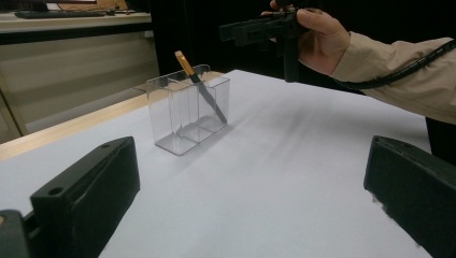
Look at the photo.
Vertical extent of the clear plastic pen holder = 9.9 centimetres
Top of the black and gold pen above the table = 11.7 centimetres
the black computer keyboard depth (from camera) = 132.1 centimetres
